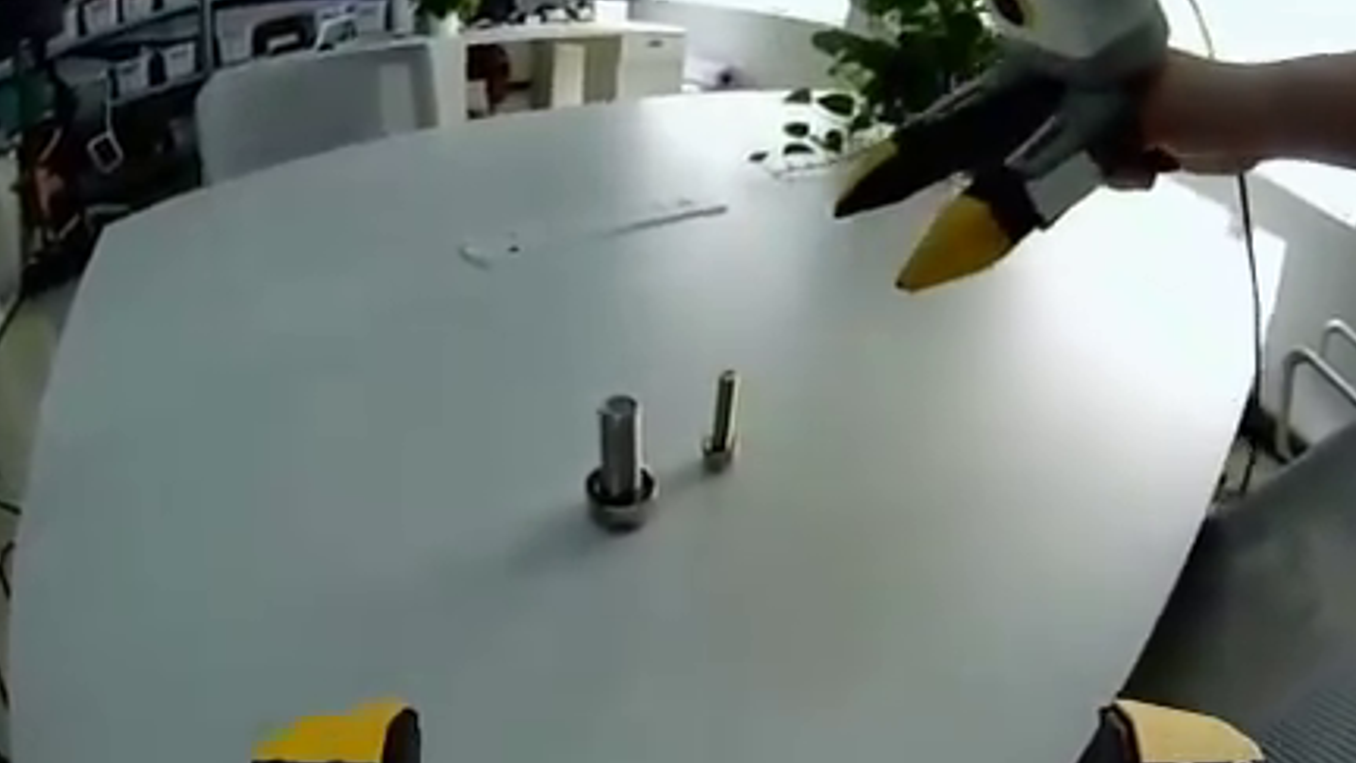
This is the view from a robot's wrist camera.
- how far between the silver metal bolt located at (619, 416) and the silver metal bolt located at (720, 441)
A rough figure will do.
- 8 cm
